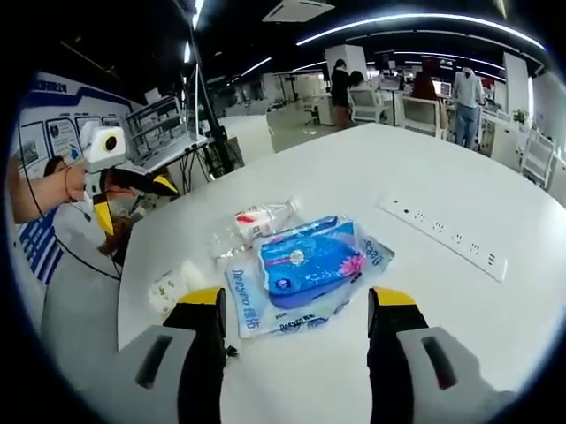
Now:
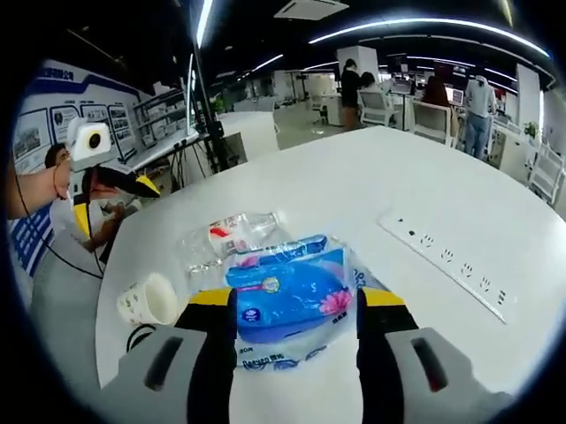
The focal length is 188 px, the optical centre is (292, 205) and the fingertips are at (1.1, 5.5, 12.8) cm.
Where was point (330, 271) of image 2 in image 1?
[343, 242]
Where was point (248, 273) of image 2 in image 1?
[277, 247]
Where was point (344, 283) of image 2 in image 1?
[356, 250]
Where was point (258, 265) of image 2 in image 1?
[285, 241]
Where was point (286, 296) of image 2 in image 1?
[310, 265]
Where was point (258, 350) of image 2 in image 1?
[292, 313]
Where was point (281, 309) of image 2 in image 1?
[307, 276]
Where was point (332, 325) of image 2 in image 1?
[350, 285]
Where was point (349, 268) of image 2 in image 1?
[359, 238]
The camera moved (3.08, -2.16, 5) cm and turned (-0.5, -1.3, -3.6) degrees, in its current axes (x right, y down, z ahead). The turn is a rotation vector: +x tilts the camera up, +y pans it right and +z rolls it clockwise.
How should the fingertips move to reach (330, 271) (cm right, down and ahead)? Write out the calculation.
Match in image 1: (343, 242)
Lens distortion: too large to triangulate
Depth by eye ~ 19.6 cm
Right of the camera ~ 4.2 cm
Down from the camera ~ 7.4 cm
Offset = (right, down, depth) - fingertips = (4.2, 7.4, 19.6) - (1.1, 5.5, 12.8) = (3.1, 1.9, 6.8) cm
Would the fingertips close on that exact spot? no
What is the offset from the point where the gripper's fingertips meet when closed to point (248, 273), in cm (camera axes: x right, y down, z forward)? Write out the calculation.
Match in image 1: (277, 247)
Lens distortion: too large to triangulate
Depth by eye ~ 18.8 cm
Right of the camera ~ -4.8 cm
Down from the camera ~ 7.3 cm
Offset = (right, down, depth) - fingertips = (-4.8, 7.3, 18.8) - (1.1, 5.5, 12.8) = (-5.9, 1.8, 6.0) cm
Would the fingertips close on that exact spot? no
